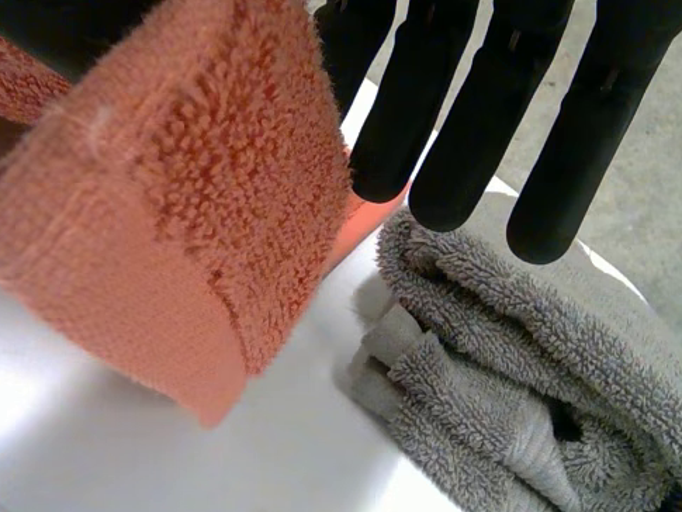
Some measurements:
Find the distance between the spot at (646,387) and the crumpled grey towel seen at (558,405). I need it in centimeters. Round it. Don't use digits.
Four centimetres

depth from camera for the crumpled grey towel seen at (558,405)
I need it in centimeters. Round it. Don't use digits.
Twenty centimetres

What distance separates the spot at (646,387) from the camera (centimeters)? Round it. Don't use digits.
Eighteen centimetres

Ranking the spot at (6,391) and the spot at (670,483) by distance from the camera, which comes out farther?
The spot at (670,483)

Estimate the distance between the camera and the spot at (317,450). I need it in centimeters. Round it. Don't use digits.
Nineteen centimetres

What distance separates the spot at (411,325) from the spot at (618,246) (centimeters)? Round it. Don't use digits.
Forty-six centimetres

